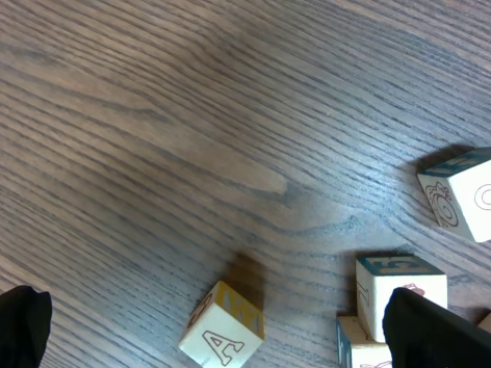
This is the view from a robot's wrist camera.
the cube at [481, 195] forward separation from the fingertips along the tool axis - 5.1 cm
the cube at [481, 195] left-right relation to gripper - Right
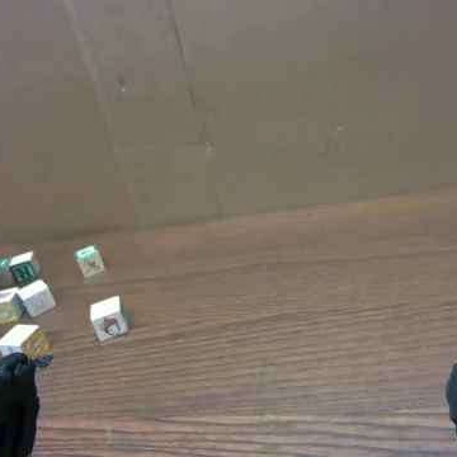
the cube at [108, 312] forward separation from the fingertips along the tool axis - 27.1 cm
the cube at [108, 312] left-right relation to gripper - Left
